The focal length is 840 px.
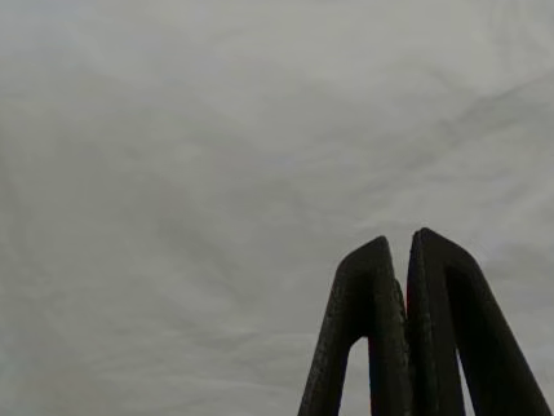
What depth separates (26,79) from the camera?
1.317 ft

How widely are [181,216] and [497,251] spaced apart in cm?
14.9

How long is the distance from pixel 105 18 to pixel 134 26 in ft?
0.046

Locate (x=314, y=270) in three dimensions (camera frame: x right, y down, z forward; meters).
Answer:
(0.018, 0.030, 0.402)

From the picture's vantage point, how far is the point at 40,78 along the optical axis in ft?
1.312

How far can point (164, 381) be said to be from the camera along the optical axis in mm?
439

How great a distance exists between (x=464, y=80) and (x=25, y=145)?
205 mm

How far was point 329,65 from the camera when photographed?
15.16 inches

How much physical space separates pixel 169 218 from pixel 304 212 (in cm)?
6.4

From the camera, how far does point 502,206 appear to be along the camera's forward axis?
0.385m

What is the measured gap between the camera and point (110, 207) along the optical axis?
41.1 centimetres

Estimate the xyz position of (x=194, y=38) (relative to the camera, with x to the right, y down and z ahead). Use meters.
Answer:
(-0.036, -0.075, 0.392)

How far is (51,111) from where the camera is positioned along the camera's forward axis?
0.402 m

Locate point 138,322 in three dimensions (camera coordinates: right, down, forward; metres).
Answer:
(-0.070, 0.058, 0.430)

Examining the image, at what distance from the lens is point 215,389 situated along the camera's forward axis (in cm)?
43.4

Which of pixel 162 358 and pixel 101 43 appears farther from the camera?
pixel 162 358

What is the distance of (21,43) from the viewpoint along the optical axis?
0.400 metres

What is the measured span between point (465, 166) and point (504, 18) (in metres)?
0.068

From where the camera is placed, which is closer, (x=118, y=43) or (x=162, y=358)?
(x=118, y=43)

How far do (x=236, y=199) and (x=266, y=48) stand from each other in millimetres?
69
